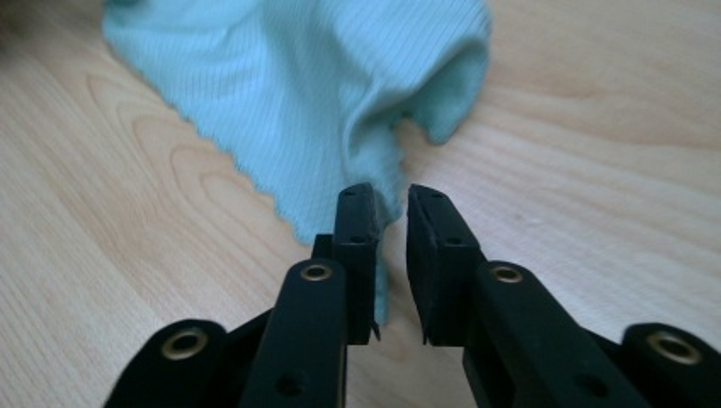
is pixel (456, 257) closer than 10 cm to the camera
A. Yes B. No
A. Yes
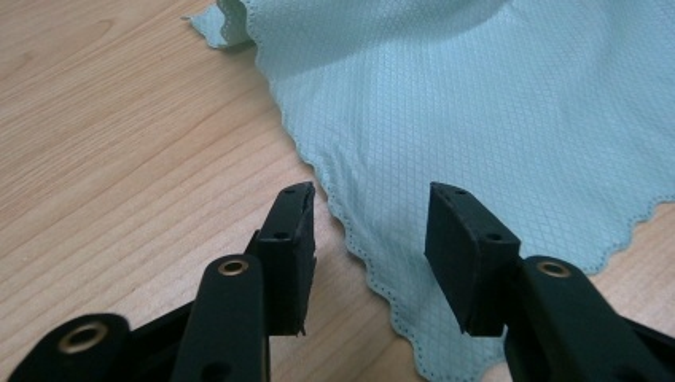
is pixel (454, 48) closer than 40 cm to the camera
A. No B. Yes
B. Yes
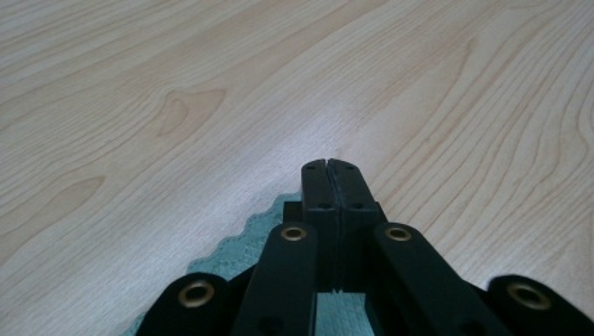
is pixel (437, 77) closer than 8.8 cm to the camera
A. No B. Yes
A. No
